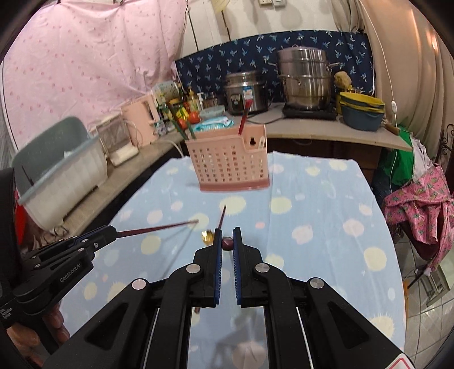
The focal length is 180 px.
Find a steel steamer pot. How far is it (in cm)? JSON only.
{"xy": [303, 68], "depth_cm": 60.6}
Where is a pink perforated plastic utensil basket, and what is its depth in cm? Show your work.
Position in the image: (229, 160)
Edge pixels: (192, 163), (266, 155)
Size in the image = sqrt((266 - 192)^2 + (163 - 155)^2) = 74 px
Real size ≈ 18.2 cm
Distance = focal length * real size / size in the image = 180 * 18.2 / 74 = 44.3 cm
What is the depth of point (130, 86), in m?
0.822
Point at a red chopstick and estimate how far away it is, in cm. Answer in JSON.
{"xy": [240, 130], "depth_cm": 40.3}
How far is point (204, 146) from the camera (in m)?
0.392
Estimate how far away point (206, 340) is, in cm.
18.2
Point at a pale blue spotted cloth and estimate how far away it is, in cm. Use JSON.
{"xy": [317, 222], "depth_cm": 31.6}
